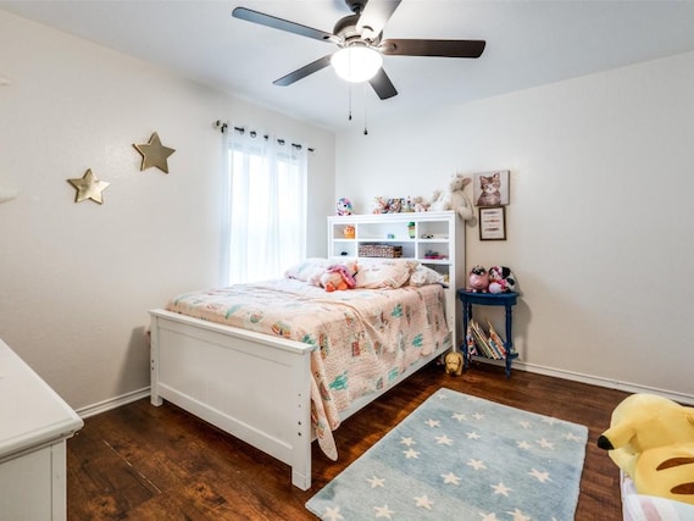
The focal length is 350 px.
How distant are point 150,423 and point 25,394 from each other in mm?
1669

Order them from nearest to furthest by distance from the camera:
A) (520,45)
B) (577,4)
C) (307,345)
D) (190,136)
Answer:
(307,345) < (577,4) < (520,45) < (190,136)

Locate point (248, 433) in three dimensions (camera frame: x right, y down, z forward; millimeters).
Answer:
(-538, 942, 1886)

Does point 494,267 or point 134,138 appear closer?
point 134,138

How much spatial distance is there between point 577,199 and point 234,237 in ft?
9.83

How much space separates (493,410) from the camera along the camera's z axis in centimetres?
239

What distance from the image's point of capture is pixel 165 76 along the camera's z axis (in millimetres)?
2740

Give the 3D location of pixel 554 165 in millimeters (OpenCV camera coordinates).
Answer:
(1776, -815, 2987)

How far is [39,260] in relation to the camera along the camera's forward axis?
7.13ft

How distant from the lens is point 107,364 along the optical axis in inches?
97.5

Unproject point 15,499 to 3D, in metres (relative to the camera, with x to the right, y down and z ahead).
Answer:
(-0.63, 0.45, 0.66)

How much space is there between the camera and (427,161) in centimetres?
367

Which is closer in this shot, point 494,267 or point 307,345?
point 307,345

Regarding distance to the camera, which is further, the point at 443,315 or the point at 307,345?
the point at 443,315

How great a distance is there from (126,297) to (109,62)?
167 cm

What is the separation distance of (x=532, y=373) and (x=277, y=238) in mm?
2706

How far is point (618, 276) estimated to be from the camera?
2750 millimetres

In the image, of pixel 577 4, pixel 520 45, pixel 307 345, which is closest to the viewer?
pixel 307 345

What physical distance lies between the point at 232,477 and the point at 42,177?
2.14m

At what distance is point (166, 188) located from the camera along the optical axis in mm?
2773

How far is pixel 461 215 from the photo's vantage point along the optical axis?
10.9 feet

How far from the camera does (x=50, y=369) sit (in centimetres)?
223

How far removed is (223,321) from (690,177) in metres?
3.36
